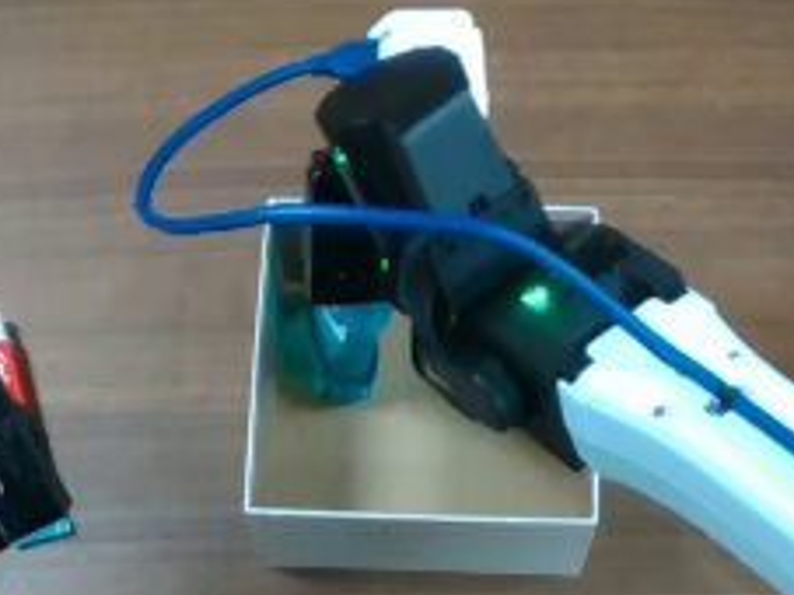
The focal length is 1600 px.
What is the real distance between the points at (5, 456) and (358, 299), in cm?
18.6
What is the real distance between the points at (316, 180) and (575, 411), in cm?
20.8
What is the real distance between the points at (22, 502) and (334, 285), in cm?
18.0
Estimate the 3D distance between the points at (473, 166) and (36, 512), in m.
0.23
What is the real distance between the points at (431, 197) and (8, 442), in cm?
20.1
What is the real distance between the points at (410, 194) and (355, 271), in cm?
13.1
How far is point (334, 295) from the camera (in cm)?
74.5
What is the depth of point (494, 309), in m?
0.60
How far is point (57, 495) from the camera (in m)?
0.66
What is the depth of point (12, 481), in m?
0.66
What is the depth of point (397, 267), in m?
0.69
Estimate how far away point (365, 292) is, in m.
0.75
